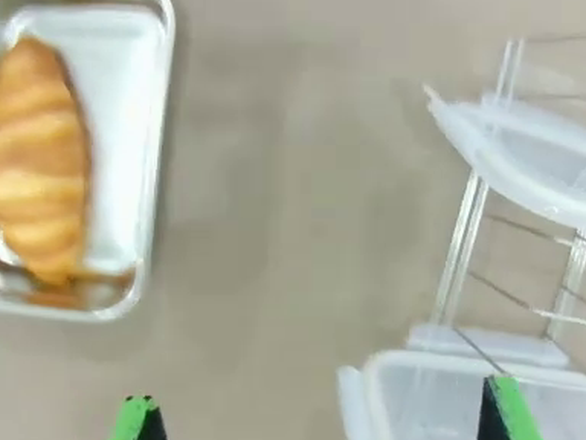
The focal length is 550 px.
- Depth estimate for pixel (499, 430), please. I need it in mm. No need to be exact.
- The depth at pixel (499, 430) is 109mm.
- What depth would a depth sensor at the camera report for the container at (55, 136)? I need it in mm. No need to be exact.
- The distance between the lens and the container at (55, 136) is 283mm.
- Give me the depth of pixel (263, 387). I need it in mm. No need to be exact.
- By my estimate, pixel (263, 387) is 360mm from the camera.
- How far does pixel (168, 112) lie from the point of view of this shot? I need it in mm. No need to be exact.
- Seen from the camera, pixel (168, 112) lies at a depth of 324mm.
